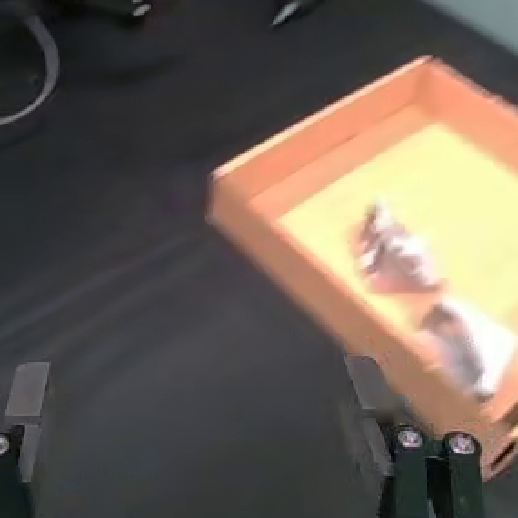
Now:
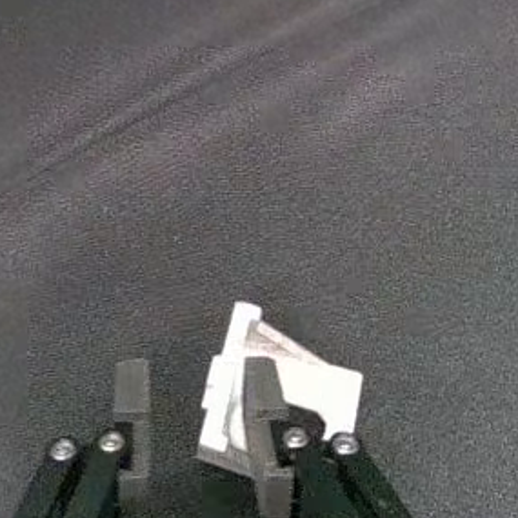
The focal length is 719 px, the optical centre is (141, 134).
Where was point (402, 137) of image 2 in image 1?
[131, 376]
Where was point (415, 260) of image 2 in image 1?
[135, 465]
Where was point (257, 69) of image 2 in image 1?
[34, 334]
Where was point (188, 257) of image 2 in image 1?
out of view
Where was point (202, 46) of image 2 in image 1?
out of view
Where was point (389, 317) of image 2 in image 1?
[116, 508]
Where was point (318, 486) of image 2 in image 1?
on the gripper
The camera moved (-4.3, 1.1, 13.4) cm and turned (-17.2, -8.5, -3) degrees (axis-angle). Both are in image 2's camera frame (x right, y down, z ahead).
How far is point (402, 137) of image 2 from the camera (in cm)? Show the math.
In image 1: (131, 376)
Lens distortion: small
Corrected for the turn = (131, 376) rotated by (17.2, 8.5, 3) degrees = (230, 154)
Shift in x = 230 − 402 = -172 px
Pixels from centre = 230 − 141 = 89 px
Depth = (focal length × move right − pixels from centre × move ahead) / shift = (719 × (-4.3) − 89 × 13.4) / (-172) = (-3091.7 − 1192.6) / (-172) = -4284.3 / (-172) = 24.9 cm
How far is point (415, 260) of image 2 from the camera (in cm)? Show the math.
In image 1: (135, 465)
Lens distortion: small
Corrected for the turn = (135, 465) rotated by (17.2, 8.5, 3) degrees = (228, 232)
Shift in x = 228 − 415 = -187 px
Pixels from centre = 228 − 141 = 87 px
Depth = (focal length × move right − pixels from centre × move ahead) / shift = (719 × (-4.3) − 87 × 13.4) / (-187) = (-3091.7 − 1165.8) / (-187) = -4257.5 / (-187) = 22.8 cm
